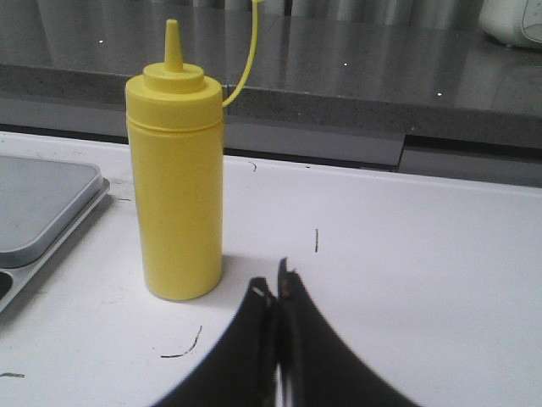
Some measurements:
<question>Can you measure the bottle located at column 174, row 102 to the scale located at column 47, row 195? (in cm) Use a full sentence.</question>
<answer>The bottle located at column 174, row 102 and the scale located at column 47, row 195 sit about 20.3 centimeters from each other.</answer>
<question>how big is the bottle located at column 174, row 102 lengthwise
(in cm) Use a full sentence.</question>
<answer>The length of the bottle located at column 174, row 102 is about 19.9 centimeters.</answer>
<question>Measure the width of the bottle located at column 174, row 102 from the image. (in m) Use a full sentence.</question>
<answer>Measured across, the bottle located at column 174, row 102 comes to 0.059 meters.</answer>
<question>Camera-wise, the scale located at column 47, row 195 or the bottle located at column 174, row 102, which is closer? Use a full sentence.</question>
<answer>Of the scale located at column 47, row 195 and the bottle located at column 174, row 102, the lower depth value goes to the bottle.</answer>
